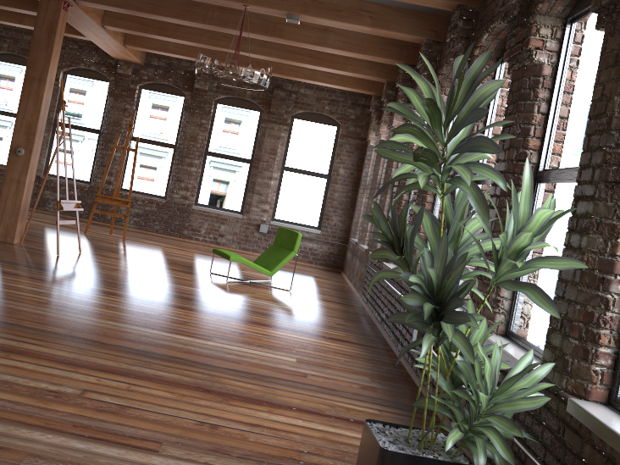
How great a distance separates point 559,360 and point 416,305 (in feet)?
2.48

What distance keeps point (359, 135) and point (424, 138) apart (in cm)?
1082

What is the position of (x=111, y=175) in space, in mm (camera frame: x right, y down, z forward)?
(-3731, -1060, 13874)

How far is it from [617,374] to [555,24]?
92.8 inches

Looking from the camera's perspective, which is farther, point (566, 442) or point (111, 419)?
point (111, 419)

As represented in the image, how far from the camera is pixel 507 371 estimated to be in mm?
4135

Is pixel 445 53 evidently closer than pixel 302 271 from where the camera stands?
Yes

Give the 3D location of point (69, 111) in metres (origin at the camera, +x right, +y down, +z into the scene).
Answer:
(-4.60, -2.30, 13.96)

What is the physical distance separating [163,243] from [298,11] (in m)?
6.21

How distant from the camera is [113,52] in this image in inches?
503

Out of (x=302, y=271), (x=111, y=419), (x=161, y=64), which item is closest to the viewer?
(x=111, y=419)

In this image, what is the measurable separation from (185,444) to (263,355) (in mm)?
2285

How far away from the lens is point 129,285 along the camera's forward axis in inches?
312

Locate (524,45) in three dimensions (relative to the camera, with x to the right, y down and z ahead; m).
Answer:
(1.35, -1.18, 4.74)

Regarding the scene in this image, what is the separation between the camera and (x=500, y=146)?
5024 millimetres

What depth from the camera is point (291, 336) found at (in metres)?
7.00

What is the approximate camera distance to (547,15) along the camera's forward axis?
184 inches

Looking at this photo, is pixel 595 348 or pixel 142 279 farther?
pixel 142 279

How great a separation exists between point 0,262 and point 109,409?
14.2 ft

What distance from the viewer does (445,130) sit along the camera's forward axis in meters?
3.27

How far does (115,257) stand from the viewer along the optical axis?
9791 mm

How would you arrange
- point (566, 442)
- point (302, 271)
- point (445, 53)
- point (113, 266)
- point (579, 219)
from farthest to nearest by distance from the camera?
point (302, 271) → point (113, 266) → point (445, 53) → point (579, 219) → point (566, 442)

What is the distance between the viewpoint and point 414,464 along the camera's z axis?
334 centimetres
